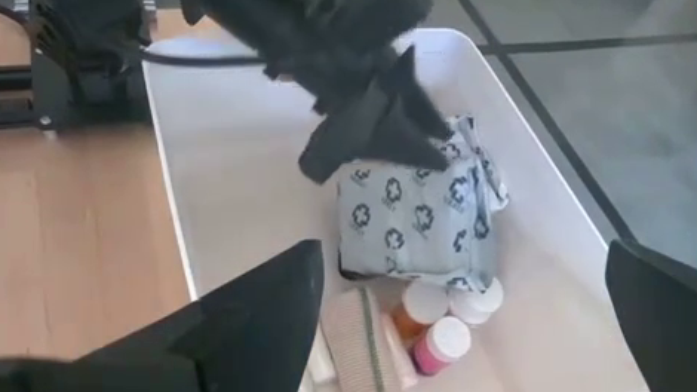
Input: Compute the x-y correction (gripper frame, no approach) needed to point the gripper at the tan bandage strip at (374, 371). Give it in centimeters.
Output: 4.6 cm left, 26.3 cm down
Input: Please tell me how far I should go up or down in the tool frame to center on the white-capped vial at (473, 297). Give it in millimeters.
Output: 208 mm down
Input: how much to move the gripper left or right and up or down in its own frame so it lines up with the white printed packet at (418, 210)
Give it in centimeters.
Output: 0.4 cm left, 12.6 cm down
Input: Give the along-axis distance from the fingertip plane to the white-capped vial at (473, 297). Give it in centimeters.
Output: 30.2 cm
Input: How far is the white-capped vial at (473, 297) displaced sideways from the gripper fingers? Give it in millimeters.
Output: 49 mm right
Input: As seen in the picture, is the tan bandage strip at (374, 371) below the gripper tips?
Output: yes
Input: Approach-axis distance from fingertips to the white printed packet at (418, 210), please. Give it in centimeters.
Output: 32.6 cm
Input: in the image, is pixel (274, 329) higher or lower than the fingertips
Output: lower
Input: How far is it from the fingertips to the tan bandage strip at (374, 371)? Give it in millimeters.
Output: 375 mm
